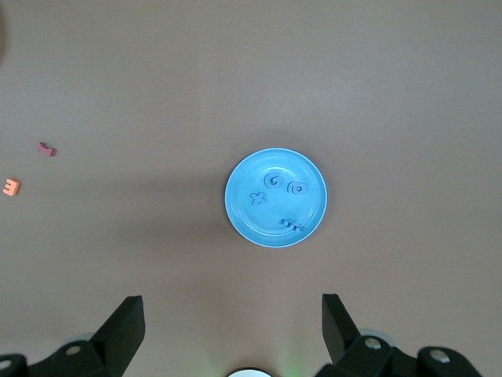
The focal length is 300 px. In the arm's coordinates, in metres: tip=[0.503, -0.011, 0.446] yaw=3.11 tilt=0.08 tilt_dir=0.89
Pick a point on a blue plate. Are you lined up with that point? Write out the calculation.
Blue plate: at (276, 192)
Spot straight below the gripper: (255, 180)
Error right in the picture ≈ 0.041 m
Error up in the picture ≈ -0.026 m
Picture right, in the arm's axes = (cos(yaw), sin(yaw)) = (cos(3.11), sin(3.11)) = (-1.000, 0.032)
Picture up, in the arm's axes = (-sin(yaw), cos(yaw)) = (-0.032, -1.000)
Move = error right · picture right + error up · picture up = 0.041 · (-1.000, 0.032) + (-0.026) · (-0.032, -1.000) = (-0.040, 0.027) m
New position = tip + move = (0.503, -0.011) + (-0.040, 0.027) = (0.463, 0.016) m
Distance to move = √((-0.040)² + 0.027²) = 0.048 m
Lined up (within 0.02 m)? 0.048 ≥ 0.02, so no
